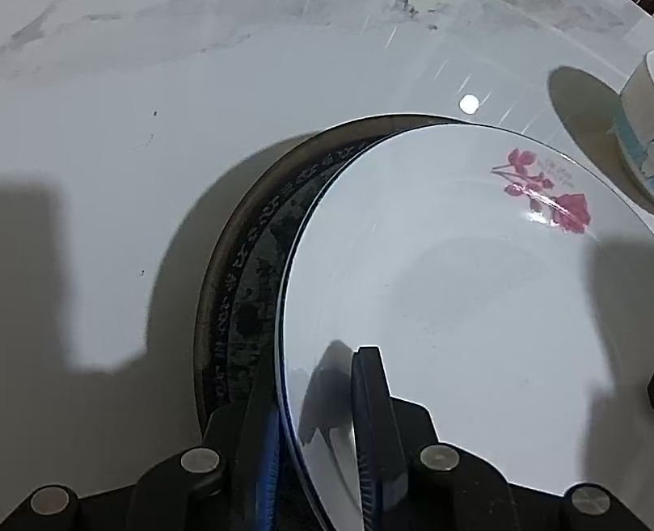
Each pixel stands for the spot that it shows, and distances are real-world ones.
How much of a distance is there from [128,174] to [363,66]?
0.440 ft

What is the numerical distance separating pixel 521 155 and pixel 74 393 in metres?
0.18

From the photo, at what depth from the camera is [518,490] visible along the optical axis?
0.07m

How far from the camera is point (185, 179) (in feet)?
0.59

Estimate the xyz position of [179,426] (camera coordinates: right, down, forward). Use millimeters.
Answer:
(-45, 50, 143)

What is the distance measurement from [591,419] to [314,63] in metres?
0.20

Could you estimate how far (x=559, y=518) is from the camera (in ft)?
0.22

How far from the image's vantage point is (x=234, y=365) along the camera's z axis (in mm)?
126

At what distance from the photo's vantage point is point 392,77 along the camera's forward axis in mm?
245

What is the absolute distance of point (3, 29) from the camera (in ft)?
0.61

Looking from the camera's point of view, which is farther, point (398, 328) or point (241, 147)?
point (241, 147)

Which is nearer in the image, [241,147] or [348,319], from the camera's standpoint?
[348,319]

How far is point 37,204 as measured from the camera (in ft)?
0.52

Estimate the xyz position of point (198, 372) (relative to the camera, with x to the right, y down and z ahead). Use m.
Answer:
(-0.033, 0.028, 0.124)

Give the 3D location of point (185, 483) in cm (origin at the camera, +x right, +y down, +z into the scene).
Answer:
(-2.2, 3.5, 7.2)

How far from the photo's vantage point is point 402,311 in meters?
0.16

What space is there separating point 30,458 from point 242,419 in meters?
0.08

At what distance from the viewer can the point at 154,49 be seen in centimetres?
20.6

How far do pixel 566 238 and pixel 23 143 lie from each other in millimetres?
223

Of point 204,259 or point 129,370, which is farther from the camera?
point 204,259

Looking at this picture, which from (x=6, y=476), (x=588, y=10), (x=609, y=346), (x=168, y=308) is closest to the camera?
(x=6, y=476)

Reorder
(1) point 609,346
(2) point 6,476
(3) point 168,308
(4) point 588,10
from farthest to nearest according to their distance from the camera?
1. (4) point 588,10
2. (1) point 609,346
3. (3) point 168,308
4. (2) point 6,476

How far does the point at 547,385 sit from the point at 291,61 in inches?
7.26
